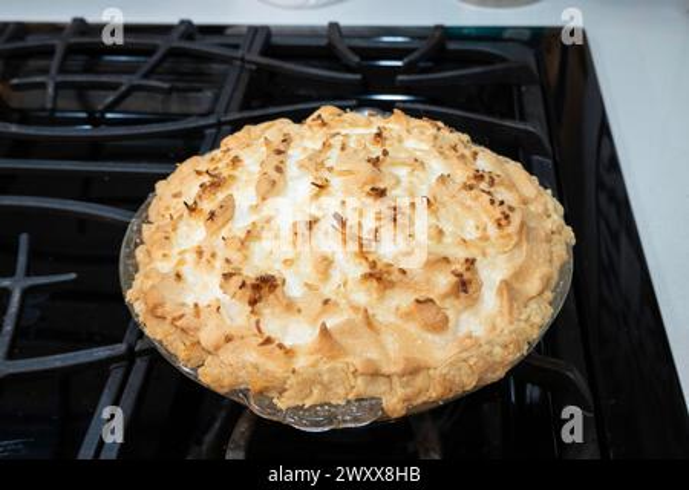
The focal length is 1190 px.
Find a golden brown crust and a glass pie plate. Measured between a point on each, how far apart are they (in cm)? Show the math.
Golden brown crust: pixel (360, 285), depth ~ 65.9 cm
Glass pie plate: pixel (300, 412), depth ~ 63.1 cm
Difference in the image plane ~ 7.4 cm
Depth difference = 65.9 - 63.1 = 2.8 cm
Total distance = sqrt(difference in the image plane**2 + depth difference**2) = sqrt(7.4**2 + 2.8**2) = 7.9 cm
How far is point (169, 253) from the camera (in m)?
0.705
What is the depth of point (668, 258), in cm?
74.2
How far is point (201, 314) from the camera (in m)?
0.666
